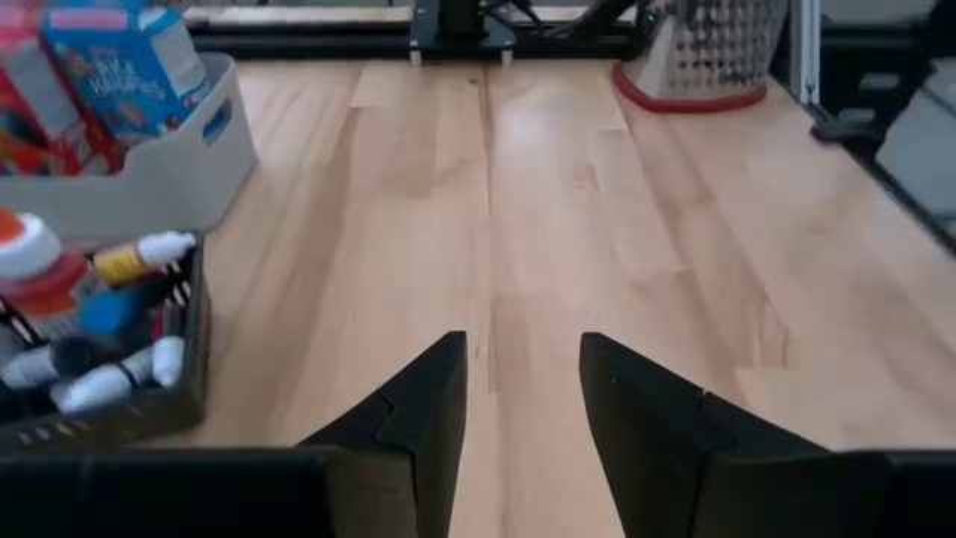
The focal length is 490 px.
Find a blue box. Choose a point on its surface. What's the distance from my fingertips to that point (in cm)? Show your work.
Where the fingertips would meet: at (526, 358), depth ≈ 11.0 cm
Blue box: at (124, 51), depth ≈ 30.8 cm
Forward = object depth − fingertip depth = 30.8 − 11.0 = 19.8 cm
Right of the fingertips ≈ -24.1 cm
Down from the fingertips ≈ -16.2 cm
Total distance = √(forward² + right² + down²) = √(19.8² + (-24.1)² + (-16.2)²) = 35.1 cm
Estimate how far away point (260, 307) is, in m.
0.31
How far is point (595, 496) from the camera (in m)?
0.23
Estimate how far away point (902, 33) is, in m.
0.59
